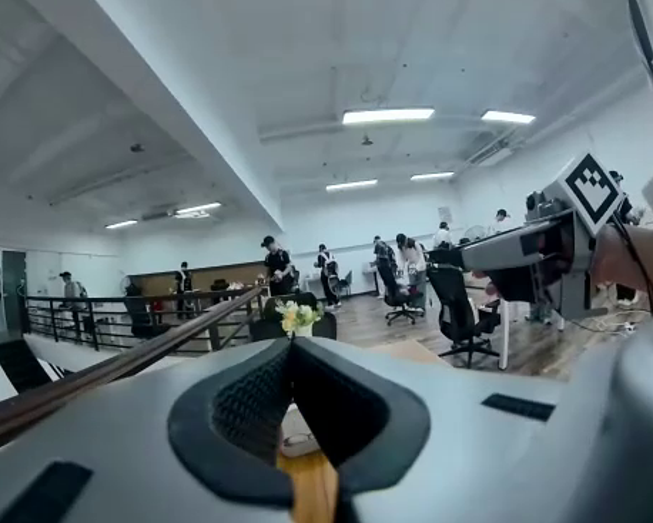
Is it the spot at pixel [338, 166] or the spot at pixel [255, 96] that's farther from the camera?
The spot at pixel [338, 166].
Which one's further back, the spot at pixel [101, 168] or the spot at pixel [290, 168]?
The spot at pixel [290, 168] is farther.
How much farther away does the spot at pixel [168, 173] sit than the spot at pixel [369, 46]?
The spot at pixel [168, 173] is 1.55 m farther back.
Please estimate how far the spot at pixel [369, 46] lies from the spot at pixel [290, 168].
Straight line: 3.31 m.
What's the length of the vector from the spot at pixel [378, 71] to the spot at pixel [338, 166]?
2.82 m or so.
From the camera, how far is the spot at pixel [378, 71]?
It's about 2.40 m away.
